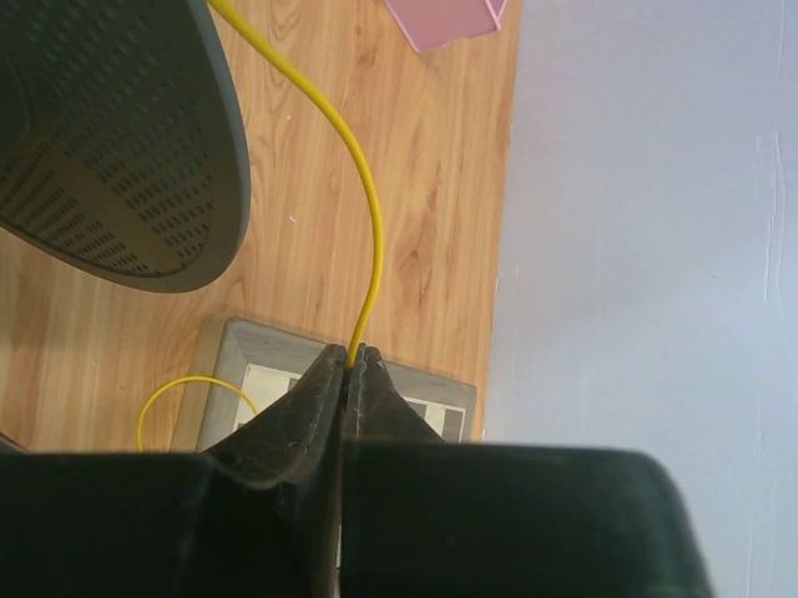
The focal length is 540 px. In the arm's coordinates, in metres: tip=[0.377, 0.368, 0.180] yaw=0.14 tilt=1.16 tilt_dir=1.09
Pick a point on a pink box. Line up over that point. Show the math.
Pink box: at (438, 30)
Where the gripper would land: (78, 328)
Gap right in the picture ~ 0.256 m
Gap up in the picture ~ 0.214 m
Picture right, in the arm's axes = (cos(yaw), sin(yaw)) = (cos(0.14), sin(0.14)) = (0.990, 0.140)
Picture up, in the arm's axes = (-sin(yaw), cos(yaw)) = (-0.140, 0.990)
Move = gap right * picture right + gap up * picture up = 0.256 * (0.990, 0.140) + 0.214 * (-0.140, 0.990) = (0.223, 0.248) m
Target = tip + move = (0.377, 0.368) + (0.223, 0.248) = (0.600, 0.616) m
Length of the move = sqrt(0.223**2 + 0.248**2) = 0.334 m
Lined up before moving (within 0.02 m)? 0.334 >= 0.02, so no
